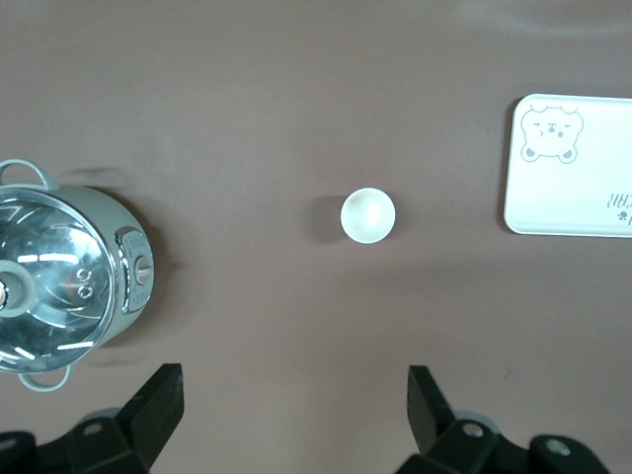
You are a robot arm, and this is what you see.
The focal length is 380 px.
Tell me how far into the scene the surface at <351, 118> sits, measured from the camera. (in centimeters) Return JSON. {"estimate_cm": 60.4}
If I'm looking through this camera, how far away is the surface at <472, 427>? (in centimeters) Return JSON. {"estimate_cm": 10.7}
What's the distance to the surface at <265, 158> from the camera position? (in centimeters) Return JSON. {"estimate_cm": 60.7}
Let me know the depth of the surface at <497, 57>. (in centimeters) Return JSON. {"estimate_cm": 59.9}
